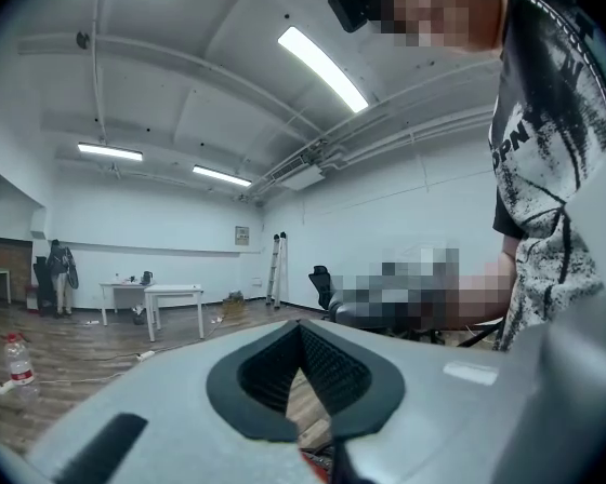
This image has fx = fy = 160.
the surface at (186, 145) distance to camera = 261.1 cm
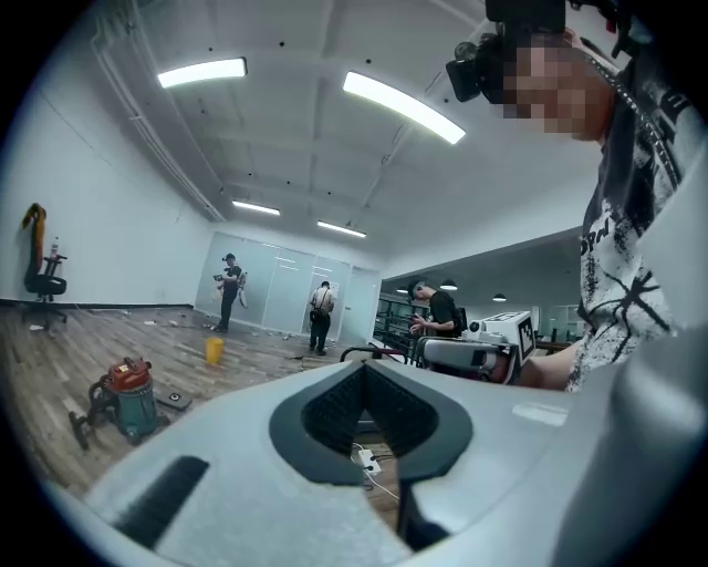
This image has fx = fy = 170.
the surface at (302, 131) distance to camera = 229.9 cm
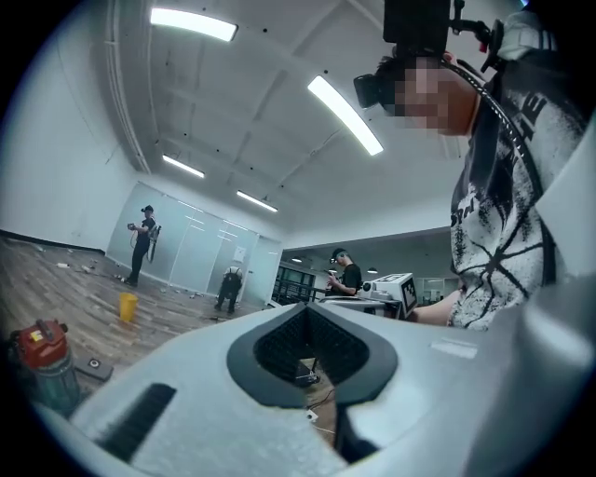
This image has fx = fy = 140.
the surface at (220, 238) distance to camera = 416.9 cm
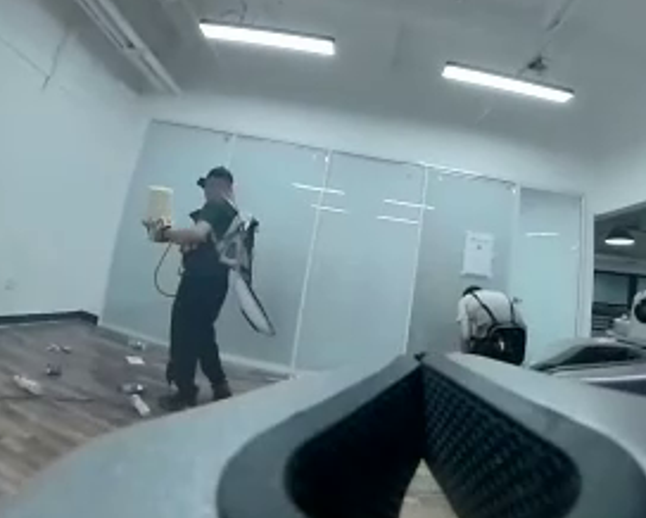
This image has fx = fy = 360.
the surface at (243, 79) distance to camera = 399.6 cm
